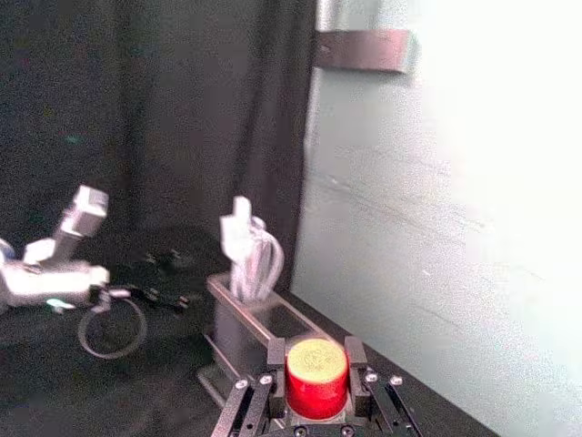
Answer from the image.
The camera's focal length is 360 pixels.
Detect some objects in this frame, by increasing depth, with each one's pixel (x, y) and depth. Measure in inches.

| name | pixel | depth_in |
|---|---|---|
| metal rack | [241, 334] | 16.7 |
| white coiled cable | [253, 279] | 16.9 |

